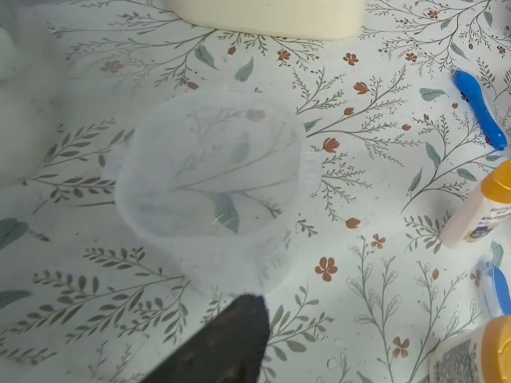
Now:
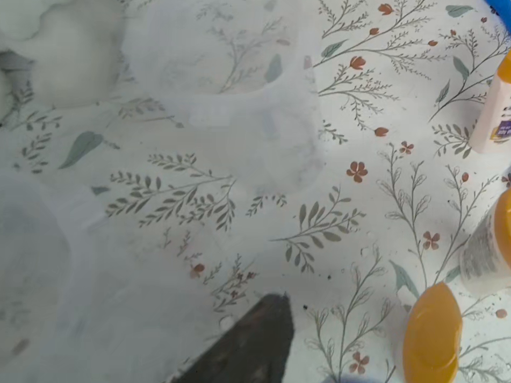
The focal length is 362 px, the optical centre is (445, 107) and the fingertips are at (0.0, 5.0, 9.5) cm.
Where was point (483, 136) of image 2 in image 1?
[456, 235]
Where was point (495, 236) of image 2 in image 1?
[481, 371]
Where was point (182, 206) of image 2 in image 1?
[123, 314]
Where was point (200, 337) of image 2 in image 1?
out of view
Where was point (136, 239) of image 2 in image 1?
[62, 358]
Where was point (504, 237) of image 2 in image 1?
[494, 379]
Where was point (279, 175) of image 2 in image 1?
[241, 275]
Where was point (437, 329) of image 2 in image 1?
out of view
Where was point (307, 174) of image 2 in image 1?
[272, 273]
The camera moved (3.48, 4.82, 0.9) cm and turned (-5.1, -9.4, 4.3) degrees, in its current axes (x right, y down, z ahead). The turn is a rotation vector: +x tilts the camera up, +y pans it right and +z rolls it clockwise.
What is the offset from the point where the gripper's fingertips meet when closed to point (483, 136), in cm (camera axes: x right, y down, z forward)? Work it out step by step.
Same point in image 1: (456, 235)
Lens distortion: small, but non-square pixels can throw off triangulation
Depth by eye ≈ 29.4 cm
Right of the camera ≈ 3.1 cm
Down from the camera ≈ 2.2 cm
Offset = (right, down, depth) - fingertips = (3.1, 2.2, 29.4) - (0.0, 5.0, 9.5) = (3.1, -2.8, 19.9) cm
Between the fingers? no
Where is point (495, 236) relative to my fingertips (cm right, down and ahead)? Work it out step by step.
Same point in image 1: (481, 371)
Lens distortion: small, but non-square pixels can throw off triangulation
Depth by eye ≈ 18.6 cm
Right of the camera ≈ 2.6 cm
Down from the camera ≈ 6.2 cm
Offset = (right, down, depth) - fingertips = (2.6, 6.2, 18.6) - (0.0, 5.0, 9.5) = (2.6, 1.2, 9.1) cm
Between the fingers? no
